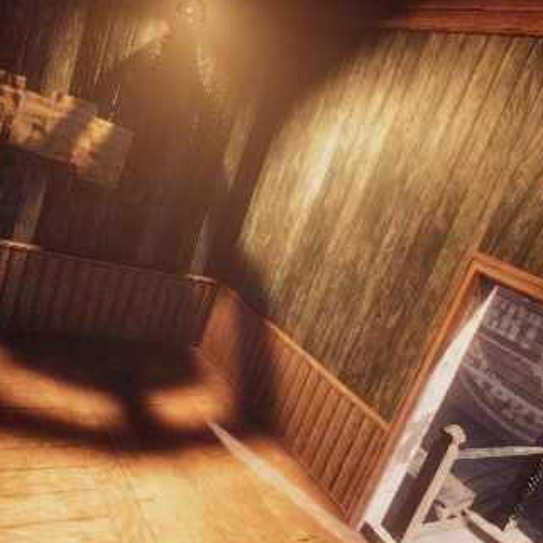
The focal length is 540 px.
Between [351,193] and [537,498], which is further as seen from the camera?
[537,498]

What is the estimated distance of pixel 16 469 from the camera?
11.5 ft

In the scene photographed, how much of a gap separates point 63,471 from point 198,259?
118 inches

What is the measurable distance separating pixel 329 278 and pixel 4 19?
3.36 meters

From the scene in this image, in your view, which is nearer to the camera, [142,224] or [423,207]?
[423,207]

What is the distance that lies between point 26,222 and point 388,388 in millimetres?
3578

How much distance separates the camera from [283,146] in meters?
5.89

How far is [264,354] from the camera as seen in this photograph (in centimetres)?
546

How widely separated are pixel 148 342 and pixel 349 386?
2638 millimetres

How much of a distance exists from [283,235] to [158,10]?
91.4 inches

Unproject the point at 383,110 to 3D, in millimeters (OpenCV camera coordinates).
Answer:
(969, -1362, 4763)

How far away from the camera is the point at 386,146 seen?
15.3ft

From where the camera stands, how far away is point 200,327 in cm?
646

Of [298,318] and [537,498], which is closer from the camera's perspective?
[298,318]

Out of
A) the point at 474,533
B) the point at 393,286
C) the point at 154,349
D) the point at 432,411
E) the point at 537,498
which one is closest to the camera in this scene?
the point at 432,411

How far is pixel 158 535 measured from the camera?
3.35 meters

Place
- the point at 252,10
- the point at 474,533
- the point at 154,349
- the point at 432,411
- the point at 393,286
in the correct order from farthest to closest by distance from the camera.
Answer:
the point at 154,349, the point at 252,10, the point at 474,533, the point at 393,286, the point at 432,411

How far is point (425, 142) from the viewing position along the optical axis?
4.32 m

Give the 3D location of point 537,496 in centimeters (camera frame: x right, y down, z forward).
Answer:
(438, 372, 853)

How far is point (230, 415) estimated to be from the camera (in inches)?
204

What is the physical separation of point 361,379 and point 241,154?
2.85m

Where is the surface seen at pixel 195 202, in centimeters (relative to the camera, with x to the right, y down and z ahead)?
(-80, -72, 589)

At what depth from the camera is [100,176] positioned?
529 centimetres
